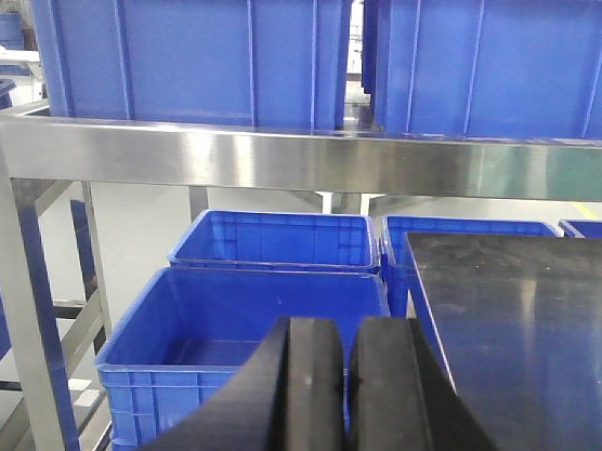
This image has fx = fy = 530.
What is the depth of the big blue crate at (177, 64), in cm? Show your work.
Actual size: about 32.0 cm
Edges: (43, 64), (345, 64)
Size in the image = 345 - 43 = 302 px
Depth = focal length * actual size / size in the image = 530 * 32.0 / 302 = 56.2 cm
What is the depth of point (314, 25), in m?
0.552
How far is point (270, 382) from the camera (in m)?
0.091
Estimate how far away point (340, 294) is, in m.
1.109
